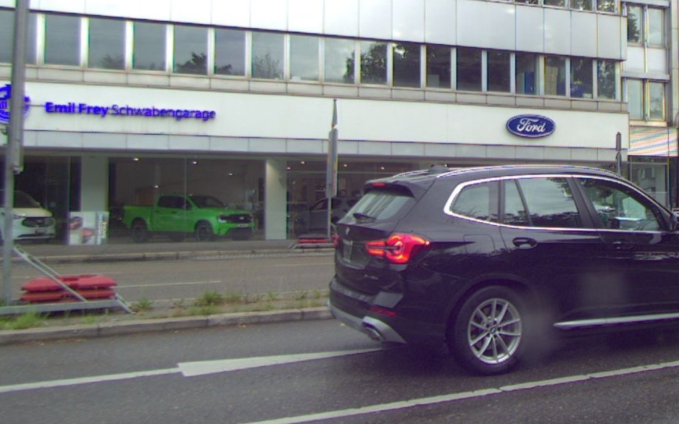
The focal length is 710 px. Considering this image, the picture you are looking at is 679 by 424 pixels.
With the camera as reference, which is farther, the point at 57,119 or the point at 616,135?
the point at 616,135

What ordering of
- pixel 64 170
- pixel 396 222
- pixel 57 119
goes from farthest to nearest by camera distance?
pixel 64 170 → pixel 57 119 → pixel 396 222

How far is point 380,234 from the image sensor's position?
5.55 meters

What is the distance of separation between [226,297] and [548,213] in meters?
4.24

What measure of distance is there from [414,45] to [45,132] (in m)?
13.3

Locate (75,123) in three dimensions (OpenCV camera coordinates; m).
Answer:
(-8.05, -2.70, 24.07)

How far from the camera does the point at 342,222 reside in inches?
241

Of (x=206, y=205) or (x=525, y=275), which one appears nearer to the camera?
(x=525, y=275)

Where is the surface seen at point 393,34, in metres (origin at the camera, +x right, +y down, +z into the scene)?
(2.01, -6.27, 25.99)

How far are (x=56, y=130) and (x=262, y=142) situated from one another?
20.2 feet

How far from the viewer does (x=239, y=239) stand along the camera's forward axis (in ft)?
80.1

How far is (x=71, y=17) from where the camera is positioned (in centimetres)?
2654

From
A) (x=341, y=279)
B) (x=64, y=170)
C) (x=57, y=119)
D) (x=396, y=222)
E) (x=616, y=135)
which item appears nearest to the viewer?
(x=396, y=222)

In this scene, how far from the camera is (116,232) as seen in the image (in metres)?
24.6

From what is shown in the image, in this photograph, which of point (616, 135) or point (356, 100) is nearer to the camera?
point (356, 100)

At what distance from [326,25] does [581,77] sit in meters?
10.7

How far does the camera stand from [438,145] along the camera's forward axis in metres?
26.4

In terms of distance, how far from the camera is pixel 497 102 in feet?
87.8

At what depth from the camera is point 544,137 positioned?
2719 cm

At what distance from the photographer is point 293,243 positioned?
21.9 metres

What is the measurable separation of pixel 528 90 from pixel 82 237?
16.7 m

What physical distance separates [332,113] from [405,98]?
274 cm

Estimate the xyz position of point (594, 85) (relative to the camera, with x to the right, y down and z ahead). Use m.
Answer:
(10.50, -5.05, 28.05)
